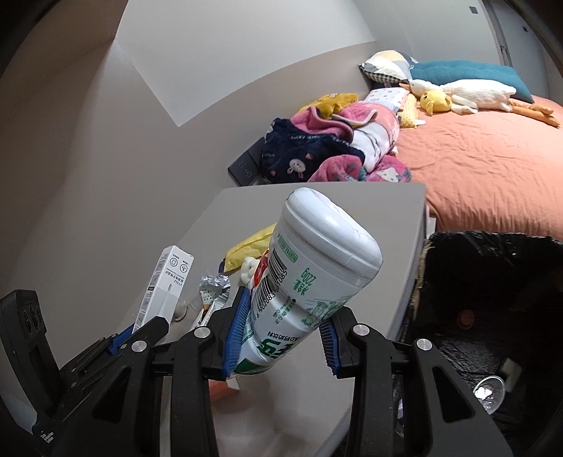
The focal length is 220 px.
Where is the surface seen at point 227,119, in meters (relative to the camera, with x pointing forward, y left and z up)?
(0.552, 0.159, 0.340)

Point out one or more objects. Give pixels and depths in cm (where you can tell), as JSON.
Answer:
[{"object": "yoghurt-drink bottle", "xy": [309, 281], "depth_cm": 7.6}, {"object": "black-lined bin", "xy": [492, 316]}]

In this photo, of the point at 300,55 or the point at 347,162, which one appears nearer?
the point at 347,162

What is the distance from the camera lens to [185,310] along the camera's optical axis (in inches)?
12.29

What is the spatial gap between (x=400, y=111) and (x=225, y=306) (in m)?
1.23

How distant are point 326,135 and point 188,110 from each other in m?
0.37

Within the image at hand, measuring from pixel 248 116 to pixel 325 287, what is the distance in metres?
0.67

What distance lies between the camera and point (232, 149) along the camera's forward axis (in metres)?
0.58

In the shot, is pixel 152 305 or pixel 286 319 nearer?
pixel 286 319

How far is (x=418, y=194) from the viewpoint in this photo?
0.24 m

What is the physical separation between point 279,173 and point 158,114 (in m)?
0.36

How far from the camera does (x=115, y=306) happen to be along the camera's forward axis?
389 mm

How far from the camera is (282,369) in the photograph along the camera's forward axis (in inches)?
7.33

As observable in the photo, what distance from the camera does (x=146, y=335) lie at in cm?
12.8

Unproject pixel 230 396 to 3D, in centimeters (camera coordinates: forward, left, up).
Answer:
(18.4, 5.7, -17.6)

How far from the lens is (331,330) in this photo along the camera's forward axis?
0.265ft

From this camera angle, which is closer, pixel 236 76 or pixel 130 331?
pixel 130 331

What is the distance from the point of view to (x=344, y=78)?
1.01 m
